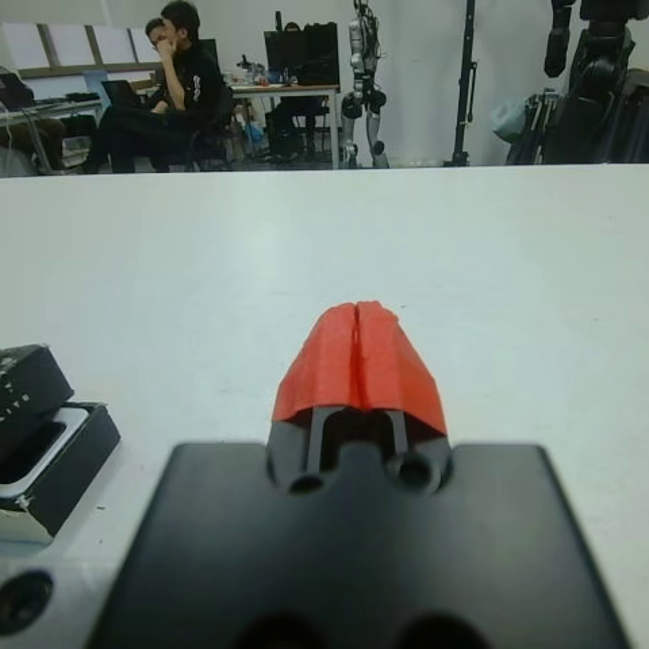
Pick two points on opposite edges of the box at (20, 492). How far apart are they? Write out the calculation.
Actual size ~ 3.1 cm
Opposite edges: (4, 464), (48, 543)
Size in the image = sqrt((48 - 4)**2 + (543 - 464)**2) = 90 px
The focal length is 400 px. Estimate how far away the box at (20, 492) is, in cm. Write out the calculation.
Distance from the camera = focal length * actual size / size in the image = 400 * 3.1 / 90 = 13.8 cm
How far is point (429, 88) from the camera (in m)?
2.39
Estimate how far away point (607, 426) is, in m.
0.17
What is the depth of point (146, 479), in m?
0.15
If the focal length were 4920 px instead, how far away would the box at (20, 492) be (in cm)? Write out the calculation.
Distance from the camera = focal length * actual size / size in the image = 4920 * 3.1 / 90 = 169.5 cm
